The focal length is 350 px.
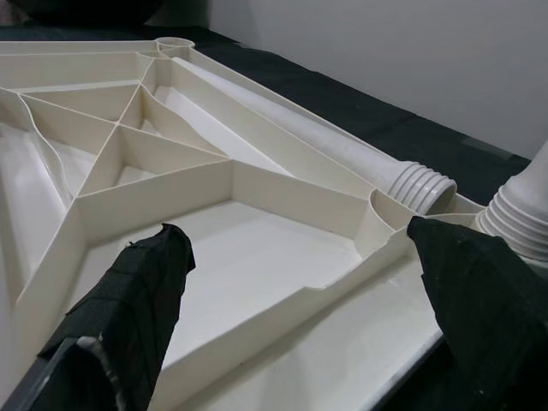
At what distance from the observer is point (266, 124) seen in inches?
12.63

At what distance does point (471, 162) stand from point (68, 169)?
401mm

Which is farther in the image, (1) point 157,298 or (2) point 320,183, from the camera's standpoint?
(2) point 320,183

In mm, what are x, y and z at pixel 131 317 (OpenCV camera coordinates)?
(-27, 21, 64)

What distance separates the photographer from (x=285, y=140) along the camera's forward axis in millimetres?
306

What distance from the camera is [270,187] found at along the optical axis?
0.825 ft

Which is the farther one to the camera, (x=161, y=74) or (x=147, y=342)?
(x=161, y=74)

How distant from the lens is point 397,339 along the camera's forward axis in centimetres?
16.4

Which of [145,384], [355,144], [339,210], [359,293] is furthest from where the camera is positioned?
[355,144]

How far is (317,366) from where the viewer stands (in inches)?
5.87

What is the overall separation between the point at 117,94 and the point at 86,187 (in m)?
0.15

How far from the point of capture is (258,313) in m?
0.14

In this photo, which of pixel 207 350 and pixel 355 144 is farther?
pixel 355 144

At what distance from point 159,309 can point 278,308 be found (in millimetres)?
81

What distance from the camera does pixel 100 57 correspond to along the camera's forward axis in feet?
1.29

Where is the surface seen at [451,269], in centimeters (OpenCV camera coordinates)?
(4.2, 1.5, 8.1)

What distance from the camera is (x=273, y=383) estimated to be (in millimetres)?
141

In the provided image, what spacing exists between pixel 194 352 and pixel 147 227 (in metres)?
0.12

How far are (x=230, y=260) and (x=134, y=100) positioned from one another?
7.33 inches

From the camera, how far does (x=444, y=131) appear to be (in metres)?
0.47

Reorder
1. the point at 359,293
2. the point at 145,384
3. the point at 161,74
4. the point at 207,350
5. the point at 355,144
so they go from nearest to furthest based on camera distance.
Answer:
the point at 145,384
the point at 207,350
the point at 359,293
the point at 355,144
the point at 161,74

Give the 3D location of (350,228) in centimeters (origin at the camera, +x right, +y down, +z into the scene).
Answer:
(5.2, 1.6, 23.7)

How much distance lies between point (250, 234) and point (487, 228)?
6.02 inches
